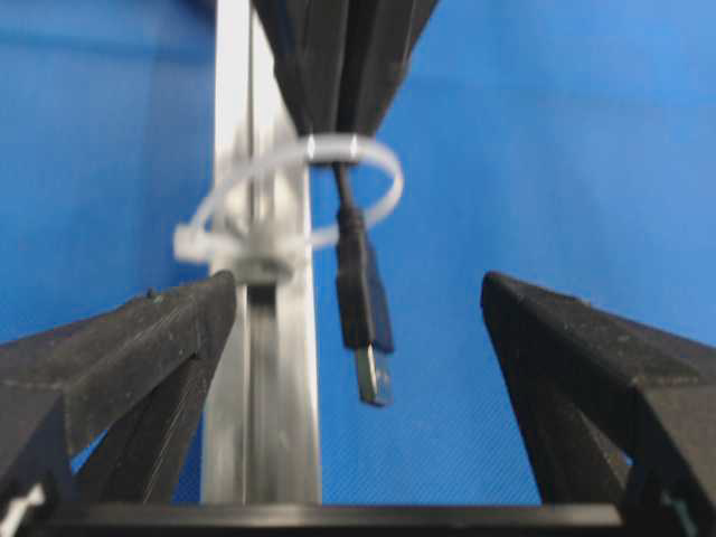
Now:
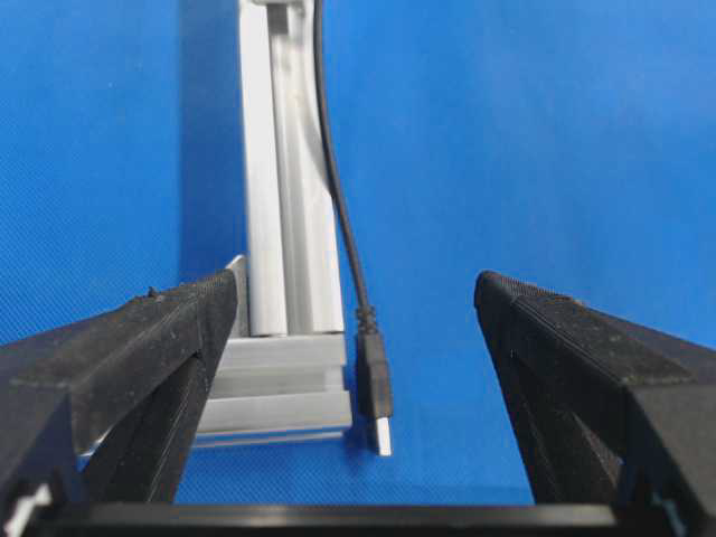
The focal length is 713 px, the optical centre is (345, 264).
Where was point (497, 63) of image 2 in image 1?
hidden
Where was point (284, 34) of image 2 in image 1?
[272, 317]
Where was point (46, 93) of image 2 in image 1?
out of view
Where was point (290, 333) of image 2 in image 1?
out of view
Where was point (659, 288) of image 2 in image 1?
out of view
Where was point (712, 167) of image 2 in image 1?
out of view
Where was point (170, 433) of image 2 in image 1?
on the gripper
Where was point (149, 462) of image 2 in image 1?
on the gripper
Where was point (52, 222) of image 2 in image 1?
out of view
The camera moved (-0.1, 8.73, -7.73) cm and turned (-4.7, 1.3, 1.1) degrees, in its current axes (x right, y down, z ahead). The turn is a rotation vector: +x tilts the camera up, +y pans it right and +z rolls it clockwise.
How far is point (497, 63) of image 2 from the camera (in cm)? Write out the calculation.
Same point in image 1: hidden, so can't triangulate
Estimated depth ~ 32.0 cm
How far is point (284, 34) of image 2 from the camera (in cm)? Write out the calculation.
Same point in image 1: (272, 317)
Lens distortion: small
Corrected for the turn = (272, 317) rotated by (4.7, -1.3, -1.1) degrees = (256, 260)
Parallax in y = 260 - 34 = 226 px
Pixels from centre = 260 - 264 = -4 px
Depth = (focal length * move down - pixels from centre * move ahead) / parallax = (713 * 8.73 - (-4) * (-7.73)) / 226 = (6224.49 - 30.92) / 226 = 6193.57 / 226 = 27.4 cm
